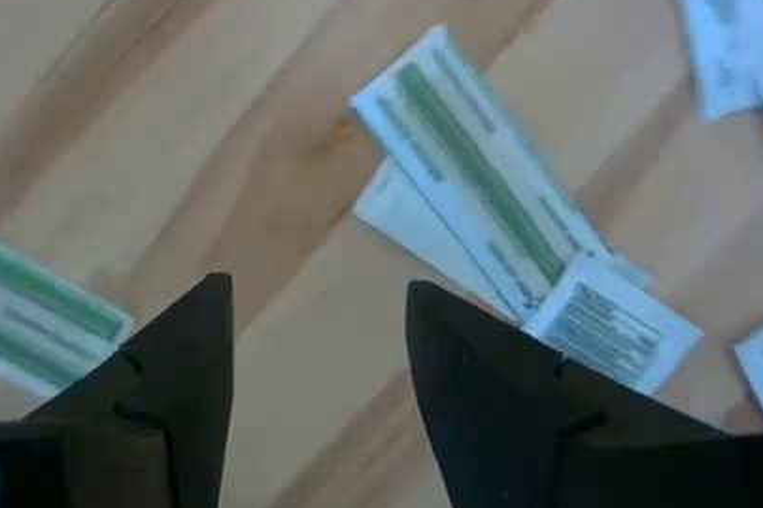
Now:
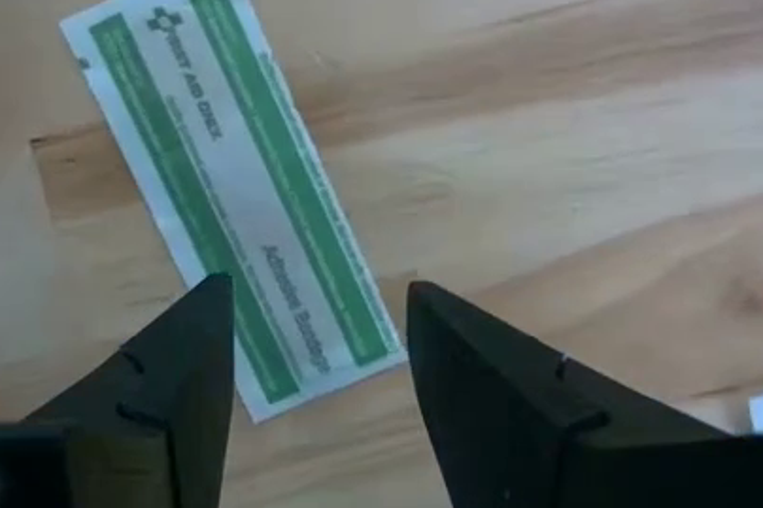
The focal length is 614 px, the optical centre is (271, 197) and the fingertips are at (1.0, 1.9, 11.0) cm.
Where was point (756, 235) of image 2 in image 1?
[292, 104]
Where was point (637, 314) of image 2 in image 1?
[256, 199]
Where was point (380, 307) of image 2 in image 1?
[96, 301]
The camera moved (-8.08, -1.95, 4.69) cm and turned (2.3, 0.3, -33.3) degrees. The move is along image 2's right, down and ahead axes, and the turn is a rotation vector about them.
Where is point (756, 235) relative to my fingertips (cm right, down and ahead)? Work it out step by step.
In image 1: (292, 104)
Lens distortion: small
Corrected for the turn = (292, 104) rotated by (-2.3, -0.3, 33.3) degrees = (329, 153)
Disparity in x = 329 - 756 = -427 px
Pixels from centre = 329 - 271 = 58 px
Depth = (focal length × move right - pixels from centre × move ahead) / disparity = (614 × (-8.08) - 58 × 4.69) / (-427) = (-4961.12 - 272.02) / (-427) = -5233.14 / (-427) = 12.3 cm
Right of the camera ≈ 9.9 cm
Down from the camera ≈ 0.8 cm
From the fingertips = (right, down, depth) - fingertips = (9.9, 0.8, 12.3) - (1.0, 1.9, 11.0) = (8.9, -1.1, 1.3) cm
Would closing now pinch that exact spot? no
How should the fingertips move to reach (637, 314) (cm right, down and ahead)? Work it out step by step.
In image 1: (256, 199)
Lens distortion: small
Corrected for the turn = (256, 199) rotated by (-2.3, -0.3, 33.3) degrees = (247, 213)
Disparity in x = 247 - 637 = -390 px
Pixels from centre = 247 - 271 = -24 px
Depth = (focal length × move right - pixels from centre × move ahead) / disparity = (614 × (-8.08) - (-24) × 4.69) / (-390) = (-4961.12 - (-112.56)) / (-390) = -4848.56 / (-390) = 12.4 cm
Right of the camera = (x - centre x) × depth / focal length = (637 - 271) × 12.4 / 614 = 7.4 cm
Down from the camera = (y - centre y) × depth / focal length = (314 - 197) × 12.4 / 614 = 2.4 cm
From the fingertips = (right, down, depth) - fingertips = (7.4, 2.4, 12.4) - (1.0, 1.9, 11.0) = (6.4, 0.5, 1.4) cm
Would closing now pinch that exact spot? no
